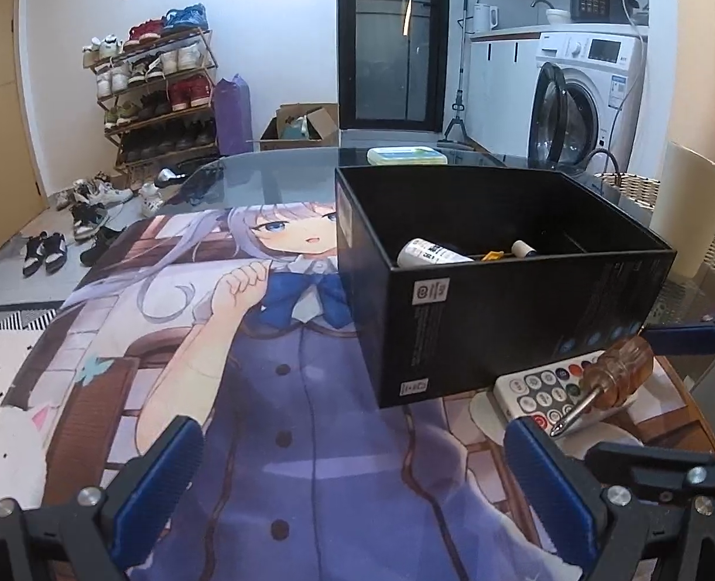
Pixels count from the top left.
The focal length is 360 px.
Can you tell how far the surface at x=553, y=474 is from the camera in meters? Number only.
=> 0.072
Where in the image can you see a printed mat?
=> x=298, y=451
